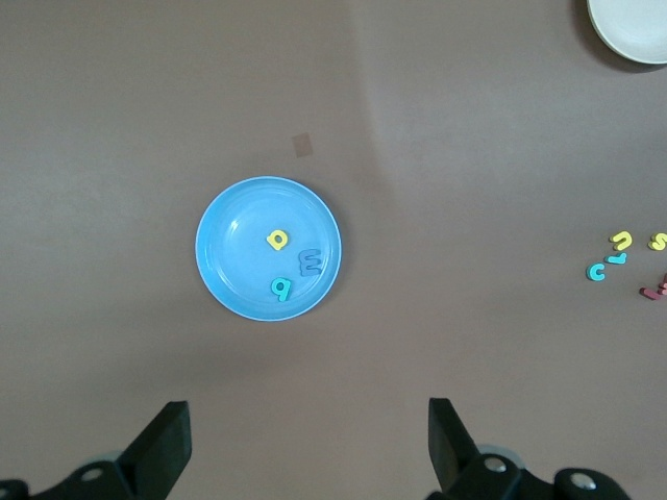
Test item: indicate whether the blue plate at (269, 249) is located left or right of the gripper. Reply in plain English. Measured against the claw, the blue plate at (269, 249) lies left.
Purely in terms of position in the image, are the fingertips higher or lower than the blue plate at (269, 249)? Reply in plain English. In the image, the fingertips appear lower than the blue plate at (269, 249).
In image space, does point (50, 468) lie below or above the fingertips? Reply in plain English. Point (50, 468) appears below the fingertips in the frame.
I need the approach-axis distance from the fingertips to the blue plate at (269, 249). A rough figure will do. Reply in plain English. The fingertips would come level with the blue plate at (269, 249) after a forward move of 16 inches.
